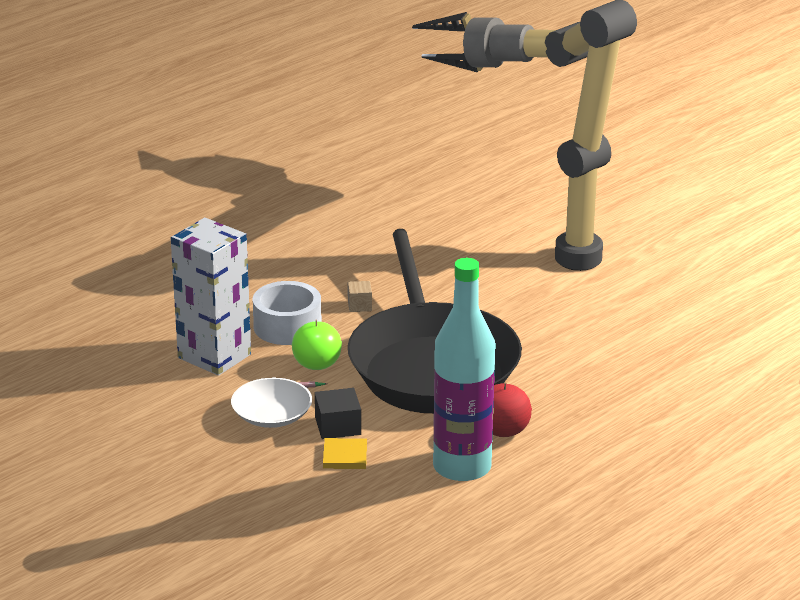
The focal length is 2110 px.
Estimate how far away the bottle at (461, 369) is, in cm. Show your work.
True size ≈ 7.5 cm
Opposite edges: (434, 369), (494, 369)
Size in pixels = 494 - 434 = 60 px
Distance = focal length × true size / size in pixels = 2110 × 7.5 / 60 = 263.8 cm
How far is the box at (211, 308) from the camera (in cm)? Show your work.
True size ≈ 21.5 cm
Opposite edges: (207, 218), (214, 373)
Size in pixels = √((214 - 207)² + (373 - 218)²) = 155 px
Distance = focal length × true size / size in pixels = 2110 × 21.5 / 155 = 292.7 cm
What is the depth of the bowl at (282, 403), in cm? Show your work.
True size ≈ 10.7 cm
Opposite edges: (231, 403), (311, 403)
Size in pixels = 311 - 231 = 80 px
Distance = focal length × true size / size in pixels = 2110 × 10.7 / 80 = 282.2 cm
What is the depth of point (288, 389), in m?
2.87
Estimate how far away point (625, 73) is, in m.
3.77
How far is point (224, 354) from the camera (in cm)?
291.9
